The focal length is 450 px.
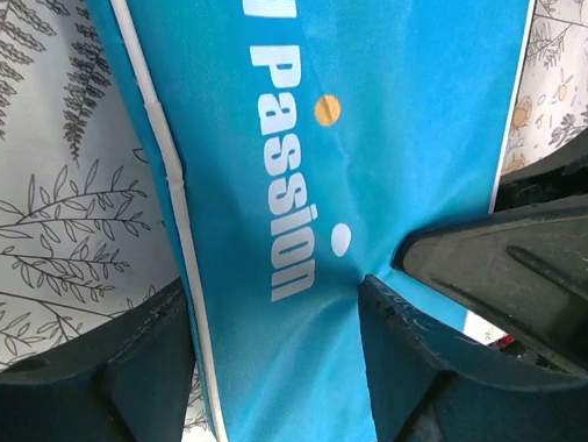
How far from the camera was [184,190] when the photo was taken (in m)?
0.109

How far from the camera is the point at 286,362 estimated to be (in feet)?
0.467

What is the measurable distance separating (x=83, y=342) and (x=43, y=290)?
45 millimetres

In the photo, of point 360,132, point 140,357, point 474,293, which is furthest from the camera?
point 474,293

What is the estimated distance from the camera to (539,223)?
144mm

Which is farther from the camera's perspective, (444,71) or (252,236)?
(444,71)

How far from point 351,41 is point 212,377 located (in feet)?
0.334

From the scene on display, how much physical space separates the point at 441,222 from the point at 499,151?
3.5 centimetres

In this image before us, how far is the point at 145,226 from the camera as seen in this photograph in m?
0.135

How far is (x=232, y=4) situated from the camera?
0.102 meters

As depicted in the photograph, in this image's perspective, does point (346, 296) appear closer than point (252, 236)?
No

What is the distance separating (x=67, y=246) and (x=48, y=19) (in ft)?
0.188

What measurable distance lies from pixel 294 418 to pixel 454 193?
96 millimetres

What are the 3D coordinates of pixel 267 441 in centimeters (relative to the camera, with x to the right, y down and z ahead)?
(-0.9, 7.3, 14.9)

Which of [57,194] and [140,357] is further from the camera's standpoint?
[57,194]

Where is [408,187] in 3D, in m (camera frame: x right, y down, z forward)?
(0.037, -0.011, 0.148)

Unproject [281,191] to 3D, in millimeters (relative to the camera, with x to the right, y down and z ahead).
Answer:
(-3, -8, 122)

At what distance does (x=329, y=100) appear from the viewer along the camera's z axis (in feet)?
0.407

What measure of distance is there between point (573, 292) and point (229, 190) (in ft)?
0.385

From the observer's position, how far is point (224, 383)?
132mm

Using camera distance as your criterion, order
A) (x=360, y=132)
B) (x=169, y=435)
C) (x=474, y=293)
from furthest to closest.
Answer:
(x=474, y=293) → (x=360, y=132) → (x=169, y=435)

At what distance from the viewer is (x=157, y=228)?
13.8cm

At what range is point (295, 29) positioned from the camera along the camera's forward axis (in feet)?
0.370
